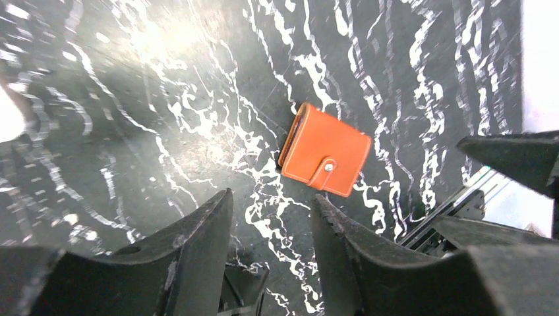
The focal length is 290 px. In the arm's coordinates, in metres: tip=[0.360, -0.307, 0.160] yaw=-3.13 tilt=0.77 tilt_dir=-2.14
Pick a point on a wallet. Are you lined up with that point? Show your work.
Wallet: at (324, 150)
Spot straight below the gripper: (202, 145)
Offset right in the picture ≈ 0.128 m
Offset up in the picture ≈ -0.013 m
Picture right, in the arm's axes = (cos(yaw), sin(yaw)) = (cos(-3.13), sin(-3.13)) = (-1.000, -0.012)
Picture up, in the arm's axes = (-sin(yaw), cos(yaw)) = (0.012, -1.000)
Move = offset right · picture right + offset up · picture up = 0.128 · (-1.000, -0.012) + (-0.013) · (0.012, -1.000) = (-0.128, 0.011) m
Target = tip + move = (0.360, -0.307) + (-0.128, 0.011) = (0.232, -0.296) m
Length of the move = √((-0.128)² + 0.011²) = 0.128 m
Lined up (within 0.02 m)? 0.128 ≥ 0.02, so no
